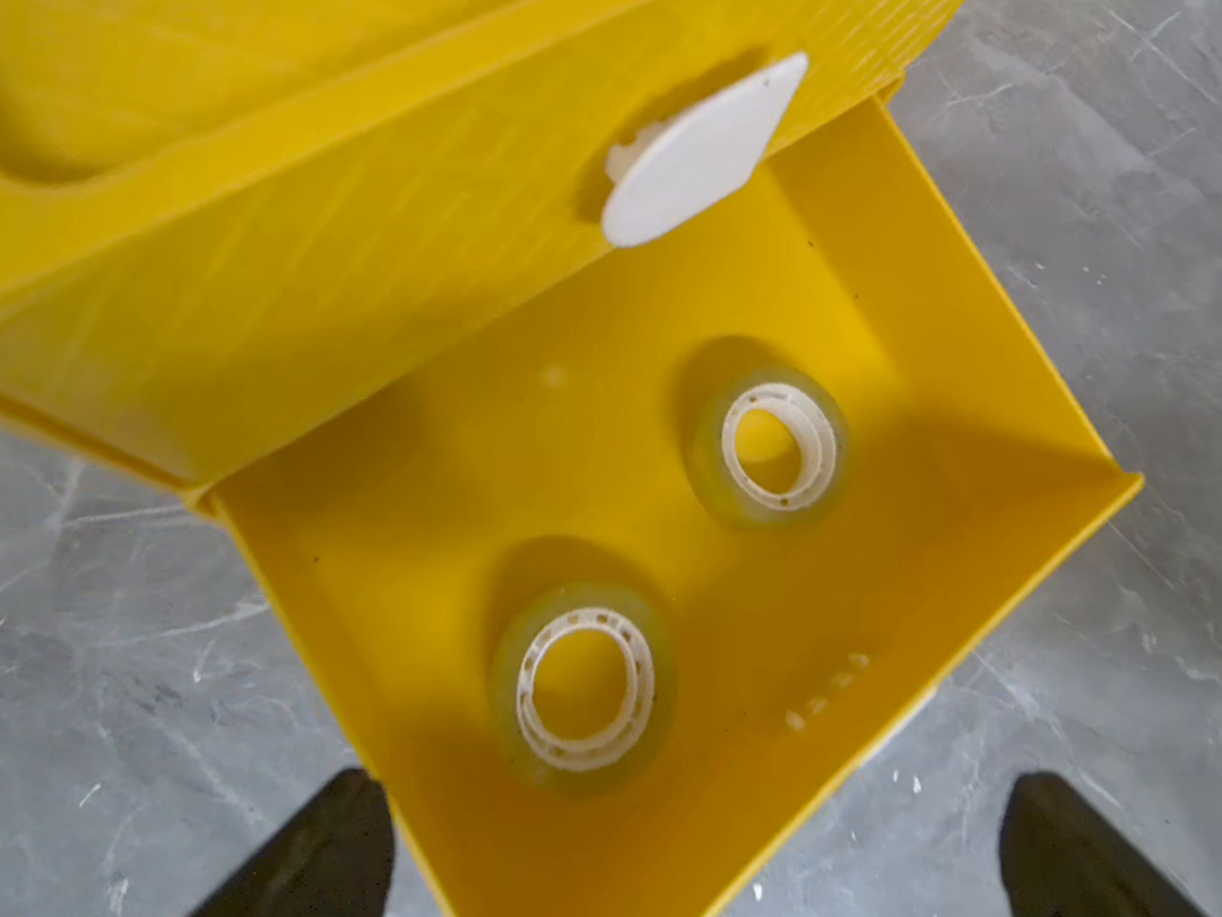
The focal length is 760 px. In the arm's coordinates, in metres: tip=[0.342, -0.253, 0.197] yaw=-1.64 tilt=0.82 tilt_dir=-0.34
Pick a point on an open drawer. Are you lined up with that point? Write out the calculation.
Open drawer: at (587, 690)
Going straight down, the gripper lands at: (571, 731)
Error right in the picture ~ 0.004 m
Error up in the picture ~ 0.009 m
Picture right, in the arm's axes = (cos(yaw), sin(yaw)) = (cos(-1.64), sin(-1.64)) = (-0.069, -0.998)
Picture up, in the arm's axes = (-sin(yaw), cos(yaw)) = (0.998, -0.069)
Move = error right * picture right + error up * picture up = 0.004 * (-0.069, -0.998) + 0.009 * (0.998, -0.069) = (0.009, -0.005) m
Goal = tip + move = (0.342, -0.253) + (0.009, -0.005) = (0.351, -0.258) m
Distance to move = sqrt(0.009**2 + (-0.005)**2) = 0.010 m
Lined up (within 0.02 m)? 0.010 < 0.02, so yes
